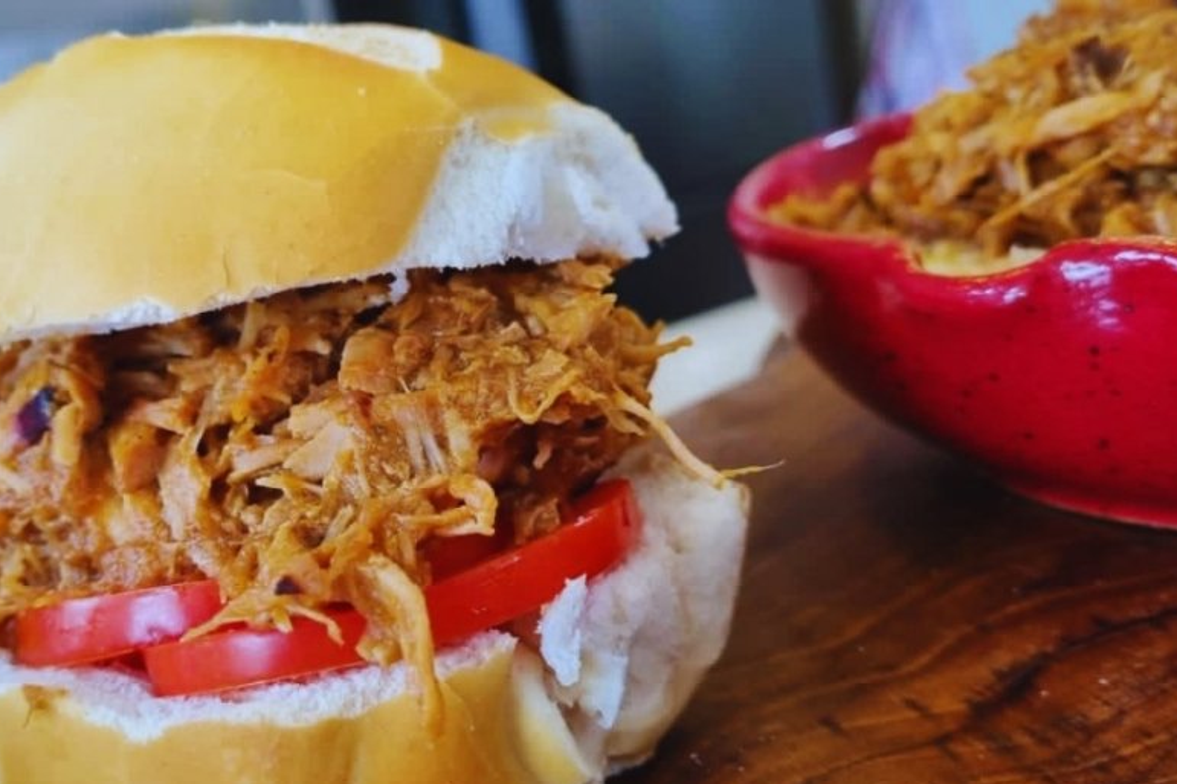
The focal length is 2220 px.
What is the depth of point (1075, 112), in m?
0.292
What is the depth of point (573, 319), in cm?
25.9
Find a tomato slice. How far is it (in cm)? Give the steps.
Position in the image: (443, 607)
Edges: (153, 687), (640, 526)
Apparent size = √((640 − 153)² + (687 − 526)²) = 513 px
Real size ≈ 5.8 cm
Distance = focal length × real size ÷ apparent size = 2220 × 5.8 ÷ 513 = 25.1 cm
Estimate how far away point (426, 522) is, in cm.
24.4
